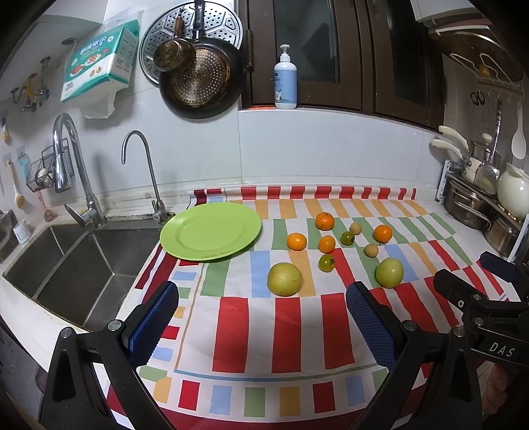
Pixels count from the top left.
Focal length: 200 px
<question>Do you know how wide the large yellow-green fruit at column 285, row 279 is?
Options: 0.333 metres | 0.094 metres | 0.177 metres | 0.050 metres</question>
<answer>0.050 metres</answer>
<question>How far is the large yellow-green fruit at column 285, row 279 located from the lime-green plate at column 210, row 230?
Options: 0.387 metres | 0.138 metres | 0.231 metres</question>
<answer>0.231 metres</answer>
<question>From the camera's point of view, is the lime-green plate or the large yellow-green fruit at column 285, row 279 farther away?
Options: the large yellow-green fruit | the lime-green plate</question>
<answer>the lime-green plate</answer>
